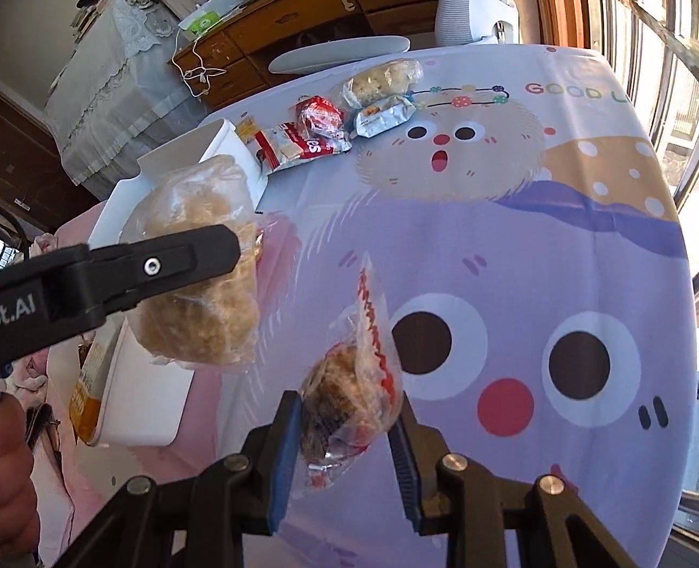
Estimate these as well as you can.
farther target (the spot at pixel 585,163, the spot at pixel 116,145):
The spot at pixel 116,145.
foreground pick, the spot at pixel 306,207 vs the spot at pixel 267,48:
The spot at pixel 306,207.
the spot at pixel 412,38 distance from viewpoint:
28.8 in.
